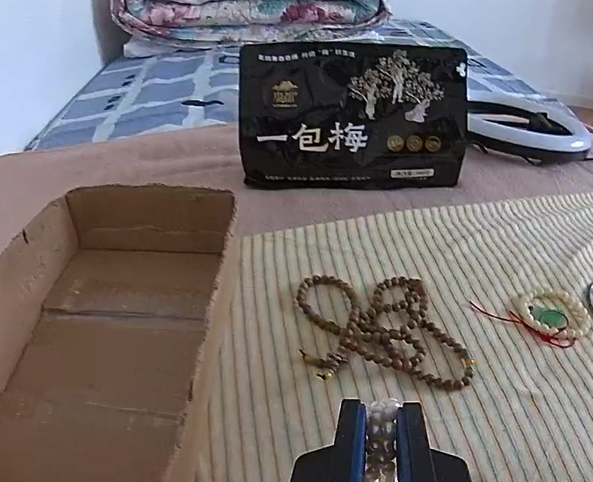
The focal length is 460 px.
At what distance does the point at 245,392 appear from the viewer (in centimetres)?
28.2

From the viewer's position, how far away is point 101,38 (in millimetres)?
1068

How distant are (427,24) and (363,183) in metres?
1.289

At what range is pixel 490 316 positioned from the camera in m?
0.326

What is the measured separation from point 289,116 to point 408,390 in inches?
11.68

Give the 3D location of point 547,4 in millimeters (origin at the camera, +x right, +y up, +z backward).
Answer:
(967, 1016, -1531)

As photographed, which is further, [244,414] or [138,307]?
[138,307]

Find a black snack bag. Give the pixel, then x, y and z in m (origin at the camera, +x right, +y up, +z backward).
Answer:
(351,115), at (0.054, 0.130, -0.464)

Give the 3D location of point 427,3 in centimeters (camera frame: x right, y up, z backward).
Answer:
(44.7, 90.9, -153.7)

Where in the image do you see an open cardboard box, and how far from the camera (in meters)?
(74, 341), 0.309 meters

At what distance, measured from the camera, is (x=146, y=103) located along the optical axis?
0.785 m

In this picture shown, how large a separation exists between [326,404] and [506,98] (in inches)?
25.98

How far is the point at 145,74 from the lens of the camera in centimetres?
96.8

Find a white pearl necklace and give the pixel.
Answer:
[381,470]

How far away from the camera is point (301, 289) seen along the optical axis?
352mm

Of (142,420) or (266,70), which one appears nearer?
(142,420)

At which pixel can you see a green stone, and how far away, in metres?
(545, 316), 0.322 metres

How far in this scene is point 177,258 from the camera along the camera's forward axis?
0.385m

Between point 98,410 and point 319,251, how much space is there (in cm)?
22.1

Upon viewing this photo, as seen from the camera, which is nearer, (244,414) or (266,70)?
(244,414)

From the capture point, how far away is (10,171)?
540 millimetres
